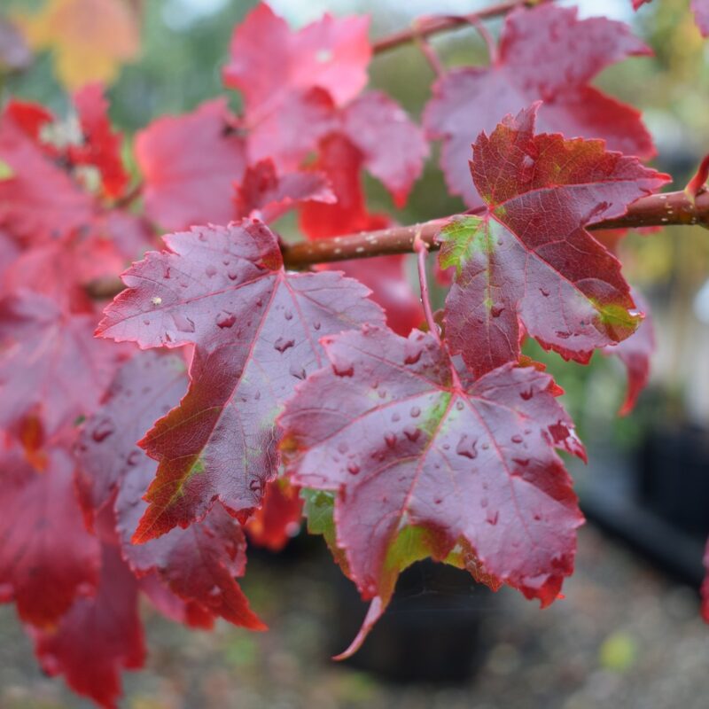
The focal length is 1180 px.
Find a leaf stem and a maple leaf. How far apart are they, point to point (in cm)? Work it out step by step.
Leaf stem: at (424, 284), depth ≈ 31.3 cm
Maple leaf: at (435, 463), depth ≈ 29.2 cm
Difference across the image ≈ 4.6 cm
Depth difference = 31.3 - 29.2 = 2.1 cm
Total distance = sqrt(difference across the image^2 + depth difference^2) = sqrt(4.6^2 + 2.1^2) = 5.1 cm
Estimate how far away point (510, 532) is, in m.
0.285
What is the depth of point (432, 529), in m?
0.289
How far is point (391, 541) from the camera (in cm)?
28.7
